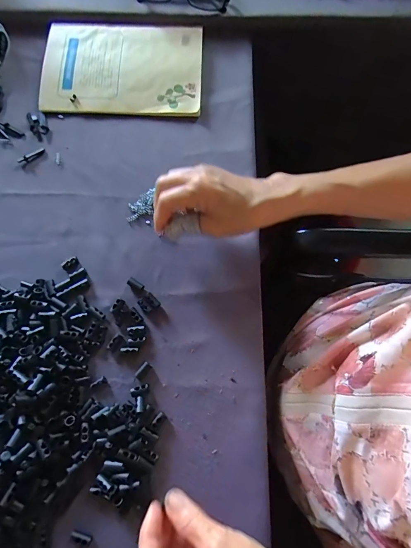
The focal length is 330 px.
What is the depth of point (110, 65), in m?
0.43
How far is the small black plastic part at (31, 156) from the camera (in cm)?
40.7
